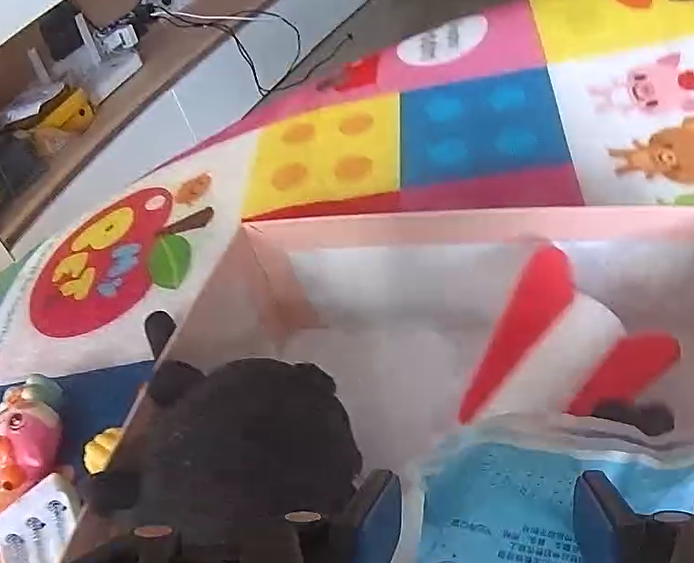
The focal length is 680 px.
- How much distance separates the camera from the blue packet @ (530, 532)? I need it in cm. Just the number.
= 15.6
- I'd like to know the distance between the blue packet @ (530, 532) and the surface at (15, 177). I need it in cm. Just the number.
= 140.3
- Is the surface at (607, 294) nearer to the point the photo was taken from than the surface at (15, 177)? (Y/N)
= Y
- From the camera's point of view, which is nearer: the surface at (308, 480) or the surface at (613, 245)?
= surface at (308, 480)
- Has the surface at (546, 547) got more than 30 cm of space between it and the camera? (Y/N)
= N
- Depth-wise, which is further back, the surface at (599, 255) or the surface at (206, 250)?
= surface at (206, 250)
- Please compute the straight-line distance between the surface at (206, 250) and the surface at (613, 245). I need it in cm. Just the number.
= 24.7
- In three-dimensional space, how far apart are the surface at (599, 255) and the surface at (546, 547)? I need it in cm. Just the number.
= 11.9
